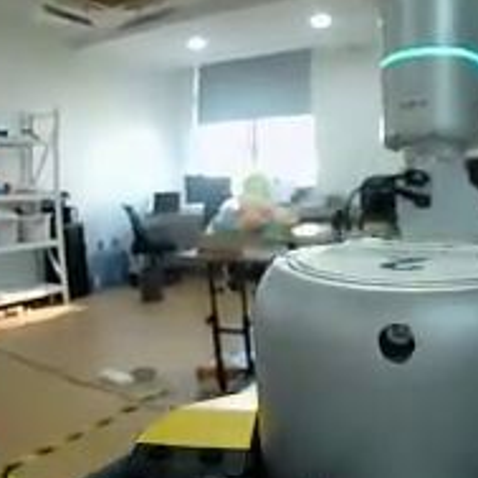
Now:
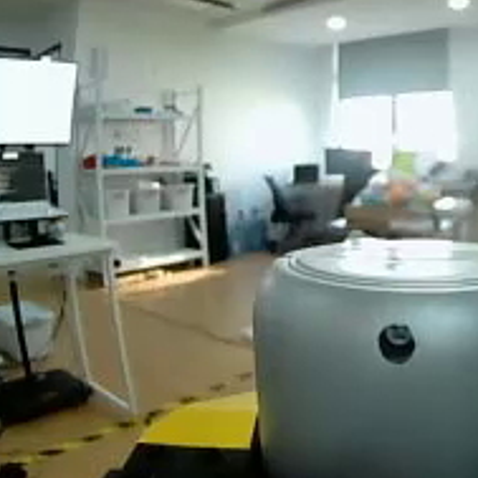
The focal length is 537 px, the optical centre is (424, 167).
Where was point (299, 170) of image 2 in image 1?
[159, 199]
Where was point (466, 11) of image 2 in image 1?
[328, 30]
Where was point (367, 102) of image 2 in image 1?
[227, 127]
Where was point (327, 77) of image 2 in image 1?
[187, 100]
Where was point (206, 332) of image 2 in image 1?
[66, 375]
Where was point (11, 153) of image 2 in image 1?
out of view
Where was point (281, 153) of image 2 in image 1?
[140, 180]
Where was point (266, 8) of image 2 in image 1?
[126, 26]
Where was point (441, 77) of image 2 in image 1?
[302, 100]
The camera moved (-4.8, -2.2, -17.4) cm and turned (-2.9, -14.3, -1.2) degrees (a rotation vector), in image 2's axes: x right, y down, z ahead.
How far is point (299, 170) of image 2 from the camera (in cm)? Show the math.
In image 1: (159, 199)
Lens distortion: too large to triangulate
Estimated depth ≈ 601.0 cm
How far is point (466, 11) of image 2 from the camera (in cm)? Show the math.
In image 1: (328, 30)
Lens distortion: too large to triangulate
Estimated depth ≈ 513.7 cm
